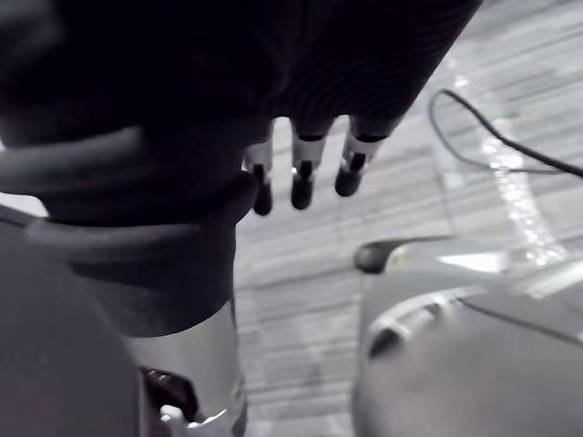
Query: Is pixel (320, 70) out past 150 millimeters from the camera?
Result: no
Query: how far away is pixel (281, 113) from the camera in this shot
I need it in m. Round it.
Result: 0.08 meters
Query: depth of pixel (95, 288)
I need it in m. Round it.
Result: 0.06 meters
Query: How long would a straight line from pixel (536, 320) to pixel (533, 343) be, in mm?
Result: 17 millimeters
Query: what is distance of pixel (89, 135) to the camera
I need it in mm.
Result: 46 millimeters
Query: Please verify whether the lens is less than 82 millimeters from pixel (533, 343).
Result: no
